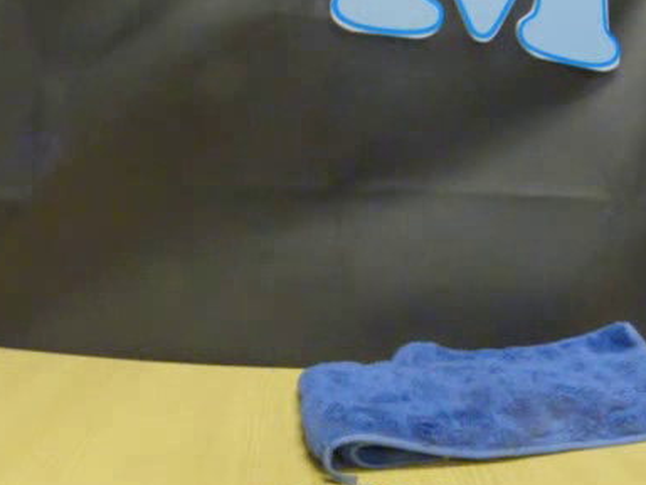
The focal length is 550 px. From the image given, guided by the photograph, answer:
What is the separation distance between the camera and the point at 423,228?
562mm

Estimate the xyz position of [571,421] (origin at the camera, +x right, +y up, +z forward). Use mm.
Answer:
(195, -159, 377)

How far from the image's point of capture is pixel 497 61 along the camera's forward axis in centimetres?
53.4

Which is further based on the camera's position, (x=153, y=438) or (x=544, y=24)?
(x=544, y=24)

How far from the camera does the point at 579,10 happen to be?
53.1cm

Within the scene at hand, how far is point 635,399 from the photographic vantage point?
39.0 cm

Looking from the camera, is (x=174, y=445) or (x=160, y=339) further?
(x=160, y=339)

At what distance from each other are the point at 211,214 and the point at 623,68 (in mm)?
511

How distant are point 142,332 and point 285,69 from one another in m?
0.345

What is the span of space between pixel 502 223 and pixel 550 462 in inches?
12.01

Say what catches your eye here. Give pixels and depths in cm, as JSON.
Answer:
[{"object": "folded blue cloth", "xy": [493, 398], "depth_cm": 40.2}]

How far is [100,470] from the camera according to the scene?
32.3 centimetres

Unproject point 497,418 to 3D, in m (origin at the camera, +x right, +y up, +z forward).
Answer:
(0.131, -0.151, 0.379)

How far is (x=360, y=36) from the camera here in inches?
20.24

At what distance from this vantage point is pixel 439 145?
54.7 cm

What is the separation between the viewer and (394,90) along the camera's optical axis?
0.531 meters

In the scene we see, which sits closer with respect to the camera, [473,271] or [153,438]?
[153,438]

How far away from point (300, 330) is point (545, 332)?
287mm
